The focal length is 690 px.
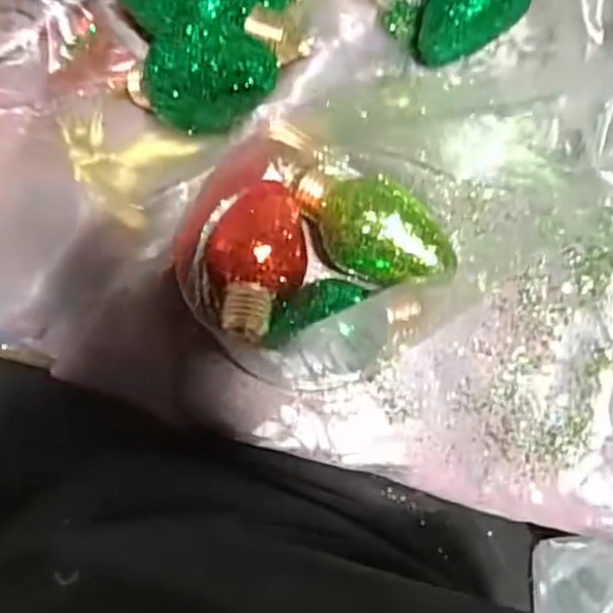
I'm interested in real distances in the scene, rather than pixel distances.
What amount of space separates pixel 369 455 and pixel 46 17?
303mm

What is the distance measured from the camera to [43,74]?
384 mm

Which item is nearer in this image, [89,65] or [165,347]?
[165,347]

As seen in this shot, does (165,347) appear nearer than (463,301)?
Yes

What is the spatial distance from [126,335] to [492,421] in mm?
214

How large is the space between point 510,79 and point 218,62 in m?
0.206

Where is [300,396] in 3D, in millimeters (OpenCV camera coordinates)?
(-4, 51, 382)

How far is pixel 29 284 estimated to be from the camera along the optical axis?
358 mm

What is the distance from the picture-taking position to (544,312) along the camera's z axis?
422mm

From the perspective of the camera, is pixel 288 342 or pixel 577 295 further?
pixel 577 295

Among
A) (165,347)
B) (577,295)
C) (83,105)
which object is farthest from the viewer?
(577,295)

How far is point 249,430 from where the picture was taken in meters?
0.373

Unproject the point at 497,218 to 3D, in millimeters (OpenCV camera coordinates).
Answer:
(114, -52, 425)

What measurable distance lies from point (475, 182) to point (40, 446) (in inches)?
11.40

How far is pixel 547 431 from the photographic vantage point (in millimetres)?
409

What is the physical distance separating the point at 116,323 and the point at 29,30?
17.4 cm

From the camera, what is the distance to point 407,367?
39.7 centimetres

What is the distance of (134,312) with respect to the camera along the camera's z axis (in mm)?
343

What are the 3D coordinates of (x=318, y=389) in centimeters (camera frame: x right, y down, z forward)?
(0.7, 4.7, 38.4)

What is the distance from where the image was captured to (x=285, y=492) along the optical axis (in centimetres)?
37.3

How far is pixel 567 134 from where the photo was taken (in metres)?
0.428

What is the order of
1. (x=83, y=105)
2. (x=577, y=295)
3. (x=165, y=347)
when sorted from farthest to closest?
(x=577, y=295) > (x=83, y=105) > (x=165, y=347)

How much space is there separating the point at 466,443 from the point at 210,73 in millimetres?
241
